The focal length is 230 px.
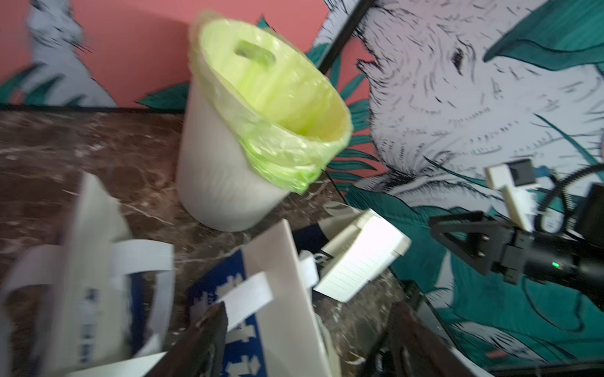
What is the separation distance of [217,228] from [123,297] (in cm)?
29.9

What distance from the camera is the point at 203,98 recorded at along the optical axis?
0.289 m

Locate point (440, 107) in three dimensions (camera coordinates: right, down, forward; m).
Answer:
(0.377, -0.206, 0.609)

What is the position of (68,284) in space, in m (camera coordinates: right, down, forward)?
(-0.137, 0.053, 0.135)

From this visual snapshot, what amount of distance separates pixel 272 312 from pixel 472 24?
28.59 inches

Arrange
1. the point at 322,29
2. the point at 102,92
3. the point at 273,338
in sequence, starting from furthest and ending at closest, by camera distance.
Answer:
the point at 322,29, the point at 102,92, the point at 273,338

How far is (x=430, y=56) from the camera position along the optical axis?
606mm

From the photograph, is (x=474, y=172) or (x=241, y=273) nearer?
(x=241, y=273)

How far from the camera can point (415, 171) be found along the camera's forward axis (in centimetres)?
68.0

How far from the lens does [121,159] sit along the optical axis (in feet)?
1.478

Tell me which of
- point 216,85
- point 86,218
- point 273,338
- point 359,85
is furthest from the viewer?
point 359,85

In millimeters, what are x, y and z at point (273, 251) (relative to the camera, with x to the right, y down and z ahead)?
(-29, 60, 233)

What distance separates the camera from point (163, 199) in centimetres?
45.4

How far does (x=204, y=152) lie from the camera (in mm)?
341

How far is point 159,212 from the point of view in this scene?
1.437ft

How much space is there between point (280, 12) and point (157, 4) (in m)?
0.285

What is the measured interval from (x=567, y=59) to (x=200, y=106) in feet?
2.295

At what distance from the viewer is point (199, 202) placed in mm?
424

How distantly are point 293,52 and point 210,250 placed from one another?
403 millimetres

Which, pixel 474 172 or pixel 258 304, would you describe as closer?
pixel 258 304

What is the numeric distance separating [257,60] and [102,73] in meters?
0.324

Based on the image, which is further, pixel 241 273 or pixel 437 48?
pixel 437 48

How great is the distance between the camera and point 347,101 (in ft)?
2.608
